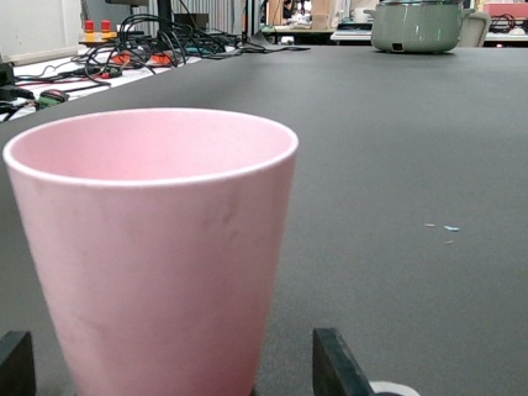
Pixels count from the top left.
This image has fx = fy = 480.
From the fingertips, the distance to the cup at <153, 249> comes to 8.1 cm.
